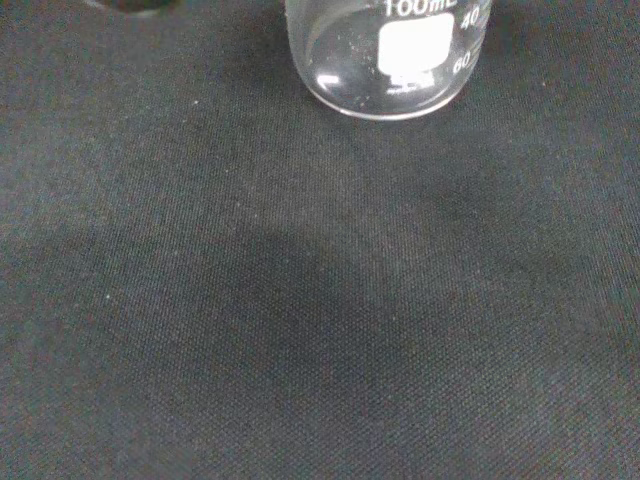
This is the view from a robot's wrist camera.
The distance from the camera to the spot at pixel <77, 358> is five inches.
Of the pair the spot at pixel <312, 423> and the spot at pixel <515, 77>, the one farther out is the spot at pixel <515, 77>.
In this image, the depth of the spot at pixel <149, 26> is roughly seven inches.
